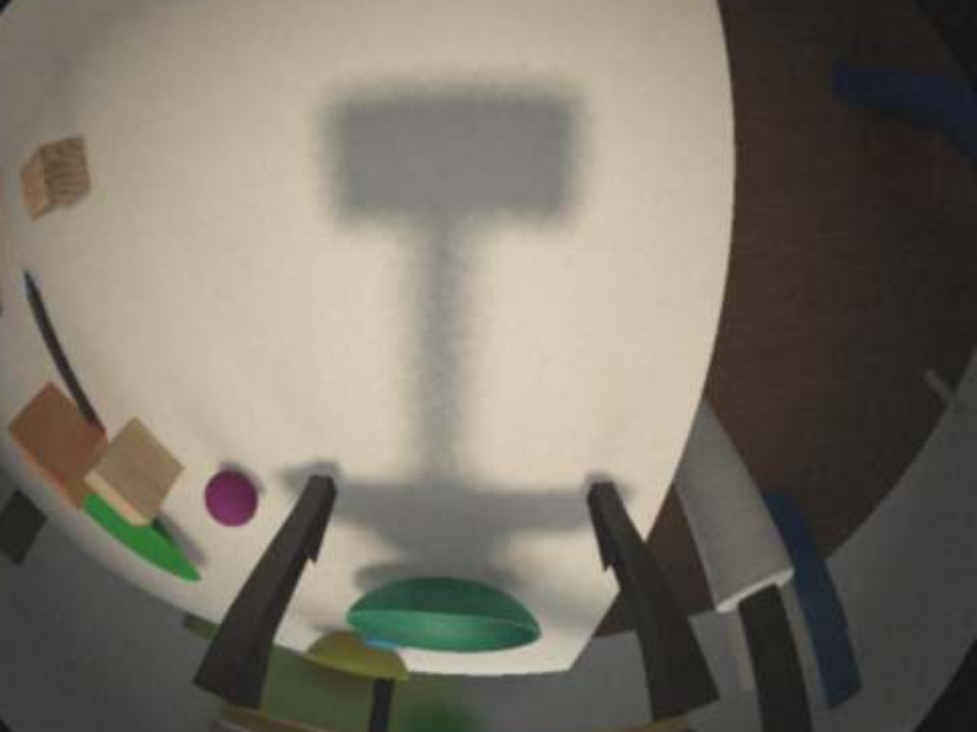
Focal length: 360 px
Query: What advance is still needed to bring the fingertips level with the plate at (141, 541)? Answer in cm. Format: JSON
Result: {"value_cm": 1.8}
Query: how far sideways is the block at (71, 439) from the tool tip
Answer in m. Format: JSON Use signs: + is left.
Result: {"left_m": 0.249}
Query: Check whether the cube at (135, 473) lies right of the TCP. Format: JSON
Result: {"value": false}
